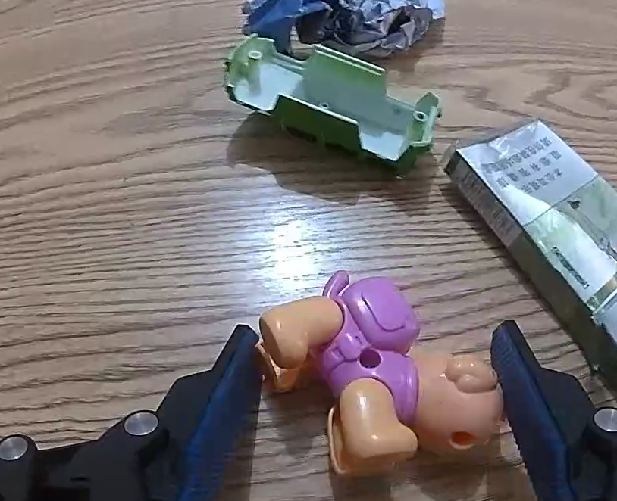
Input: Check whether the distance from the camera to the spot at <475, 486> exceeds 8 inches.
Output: No.
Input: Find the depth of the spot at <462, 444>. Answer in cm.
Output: 10.0 centimeters.
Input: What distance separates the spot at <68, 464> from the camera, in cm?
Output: 7.4 centimeters.
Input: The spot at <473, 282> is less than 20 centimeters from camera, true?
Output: Yes.
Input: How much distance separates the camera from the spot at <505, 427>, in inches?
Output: 4.7 inches.
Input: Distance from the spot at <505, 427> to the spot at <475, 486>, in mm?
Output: 20 millimeters.
